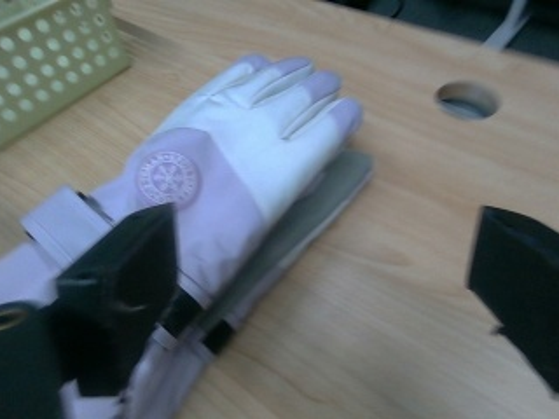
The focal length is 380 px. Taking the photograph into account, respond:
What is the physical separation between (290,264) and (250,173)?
0.064 meters

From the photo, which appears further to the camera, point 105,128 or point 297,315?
point 105,128

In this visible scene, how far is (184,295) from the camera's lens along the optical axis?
0.158 m

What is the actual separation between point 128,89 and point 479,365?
13.69 inches

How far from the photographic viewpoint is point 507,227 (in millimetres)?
79

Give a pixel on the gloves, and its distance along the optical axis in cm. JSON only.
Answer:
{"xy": [220, 184], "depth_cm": 18.5}

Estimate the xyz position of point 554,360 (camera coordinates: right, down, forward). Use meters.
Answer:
(0.050, 0.027, 0.067)

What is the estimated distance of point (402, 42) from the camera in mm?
369

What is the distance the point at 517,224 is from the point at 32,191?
1.027 ft

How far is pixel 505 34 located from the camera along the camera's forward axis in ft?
4.874

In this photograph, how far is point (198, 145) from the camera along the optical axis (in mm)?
192

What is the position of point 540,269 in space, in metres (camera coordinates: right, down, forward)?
(0.049, 0.011, 0.069)

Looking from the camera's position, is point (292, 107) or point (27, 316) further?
point (292, 107)

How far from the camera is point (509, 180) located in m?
0.259

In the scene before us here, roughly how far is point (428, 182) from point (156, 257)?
22.5 centimetres

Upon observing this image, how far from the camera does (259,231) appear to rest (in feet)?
0.592

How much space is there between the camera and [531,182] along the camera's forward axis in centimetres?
25.7
